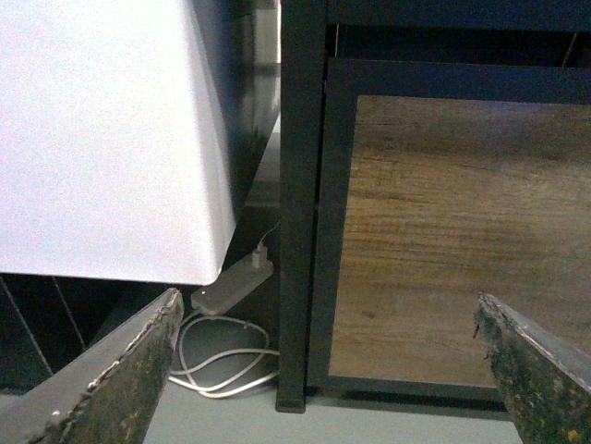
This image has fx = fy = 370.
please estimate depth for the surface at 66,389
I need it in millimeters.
62
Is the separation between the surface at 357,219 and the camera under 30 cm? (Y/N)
N
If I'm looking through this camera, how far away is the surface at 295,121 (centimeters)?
34.3
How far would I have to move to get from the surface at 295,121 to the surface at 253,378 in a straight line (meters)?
0.504
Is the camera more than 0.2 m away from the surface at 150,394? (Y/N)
N
